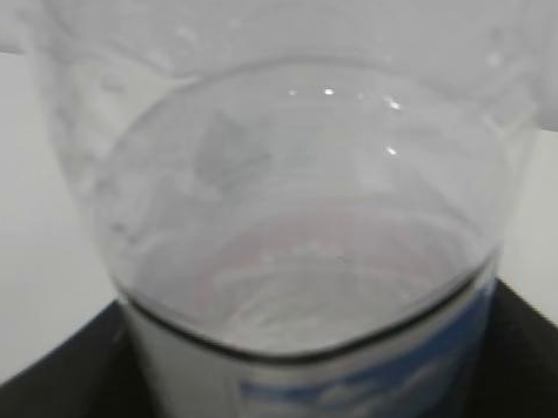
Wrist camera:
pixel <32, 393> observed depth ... 7.8 centimeters
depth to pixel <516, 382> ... 8.4 centimeters
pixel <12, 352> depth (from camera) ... 20.7 centimeters
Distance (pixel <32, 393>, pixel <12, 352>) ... 14.4 centimeters
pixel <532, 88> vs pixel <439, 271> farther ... pixel <532, 88>
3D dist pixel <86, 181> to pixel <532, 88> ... 26.3 centimeters
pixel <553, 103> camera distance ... 34.2 centimeters
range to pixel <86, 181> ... 30.0 centimeters
